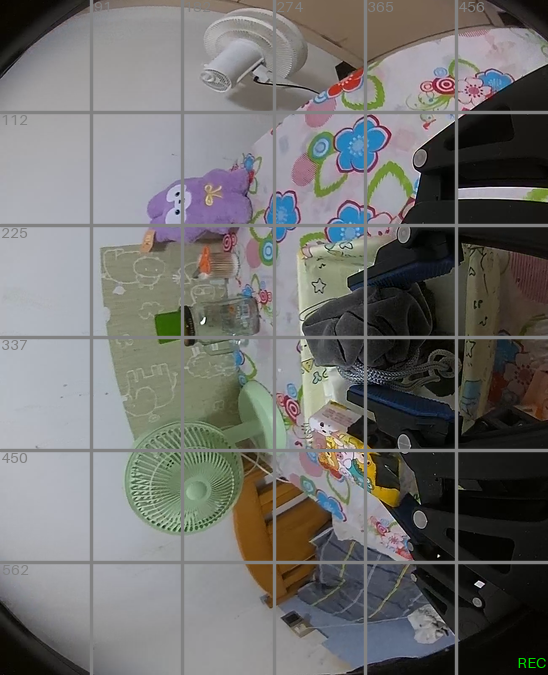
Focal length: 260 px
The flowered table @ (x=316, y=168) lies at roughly 29.4 cm from the camera.
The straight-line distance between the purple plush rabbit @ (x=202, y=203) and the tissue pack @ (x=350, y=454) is 45.3 cm.
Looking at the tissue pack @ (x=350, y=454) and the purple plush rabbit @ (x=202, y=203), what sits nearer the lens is the tissue pack.
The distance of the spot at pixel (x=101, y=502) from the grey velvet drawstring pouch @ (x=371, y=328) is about 71.0 cm.
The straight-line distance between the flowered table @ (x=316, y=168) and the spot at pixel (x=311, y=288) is 19.8 cm.
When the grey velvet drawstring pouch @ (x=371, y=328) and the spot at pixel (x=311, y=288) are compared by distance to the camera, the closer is the grey velvet drawstring pouch @ (x=371, y=328).
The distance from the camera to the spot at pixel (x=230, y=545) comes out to 63.3 cm.
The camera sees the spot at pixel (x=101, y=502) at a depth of 41.5 cm.
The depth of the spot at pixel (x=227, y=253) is 50.9 cm.
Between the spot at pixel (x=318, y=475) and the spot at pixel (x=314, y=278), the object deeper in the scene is the spot at pixel (x=318, y=475).
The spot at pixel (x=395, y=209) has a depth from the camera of 22.7 cm.
